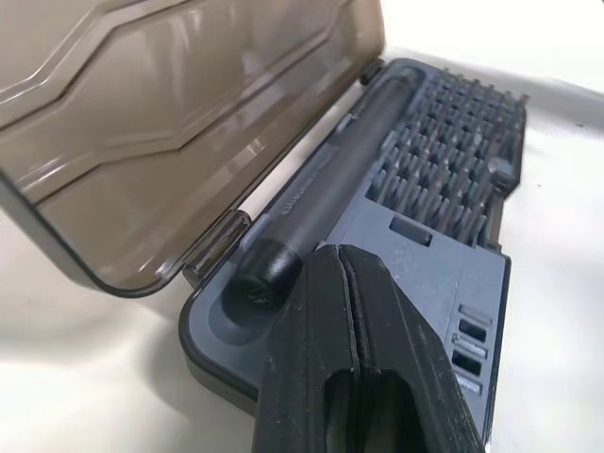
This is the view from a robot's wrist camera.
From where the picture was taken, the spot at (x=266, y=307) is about 4.1in away.
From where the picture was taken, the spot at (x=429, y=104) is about 7.3in away.
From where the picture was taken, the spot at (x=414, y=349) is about 2.4in away.
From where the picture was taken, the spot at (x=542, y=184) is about 7.3in away.
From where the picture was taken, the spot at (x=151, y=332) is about 5.0in away.
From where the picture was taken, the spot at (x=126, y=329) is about 5.0in away.
